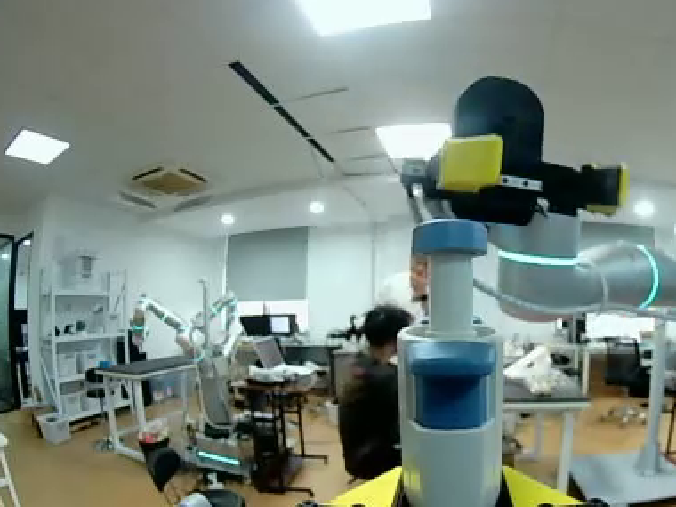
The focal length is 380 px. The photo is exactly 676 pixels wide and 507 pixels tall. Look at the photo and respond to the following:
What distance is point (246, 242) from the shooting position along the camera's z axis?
6.395 metres

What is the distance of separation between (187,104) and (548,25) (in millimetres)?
2310

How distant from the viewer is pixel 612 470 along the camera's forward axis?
1.628 metres

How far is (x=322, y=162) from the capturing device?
146.53 inches

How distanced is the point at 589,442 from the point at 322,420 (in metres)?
2.731

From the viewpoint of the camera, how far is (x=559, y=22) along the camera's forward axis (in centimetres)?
144.6

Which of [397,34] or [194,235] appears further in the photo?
[194,235]

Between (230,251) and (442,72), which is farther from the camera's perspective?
(230,251)

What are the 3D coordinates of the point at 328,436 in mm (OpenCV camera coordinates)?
(-160, 1690, 3274)

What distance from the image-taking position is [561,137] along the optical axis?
2.697m

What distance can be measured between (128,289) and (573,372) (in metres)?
5.787

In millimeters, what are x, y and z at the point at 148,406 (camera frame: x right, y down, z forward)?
(-2680, 1805, 4345)

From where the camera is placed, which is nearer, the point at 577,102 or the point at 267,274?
the point at 577,102

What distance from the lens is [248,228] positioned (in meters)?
6.057

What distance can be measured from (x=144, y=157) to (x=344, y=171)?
82.19 inches

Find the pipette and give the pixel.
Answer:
(450, 488)

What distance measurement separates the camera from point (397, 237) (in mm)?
5533

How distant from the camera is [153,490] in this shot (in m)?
2.056
